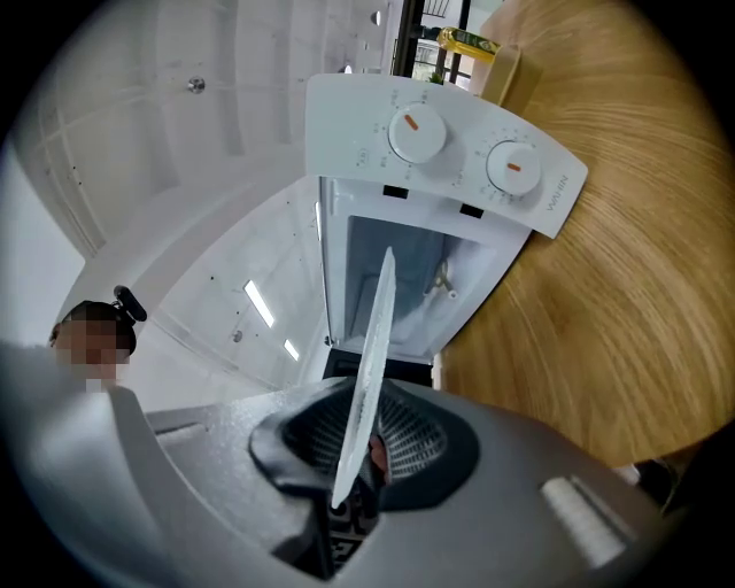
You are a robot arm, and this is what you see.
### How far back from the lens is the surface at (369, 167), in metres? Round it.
Estimated at 0.11 metres.

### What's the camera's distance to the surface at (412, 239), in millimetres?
The depth is 425 millimetres.

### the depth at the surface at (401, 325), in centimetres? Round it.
I'd say 41 centimetres.

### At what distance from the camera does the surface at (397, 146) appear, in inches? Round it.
Its depth is about 4 inches.

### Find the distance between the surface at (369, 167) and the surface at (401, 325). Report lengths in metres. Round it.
About 0.36 metres apart.

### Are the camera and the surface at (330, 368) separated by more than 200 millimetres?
Yes.

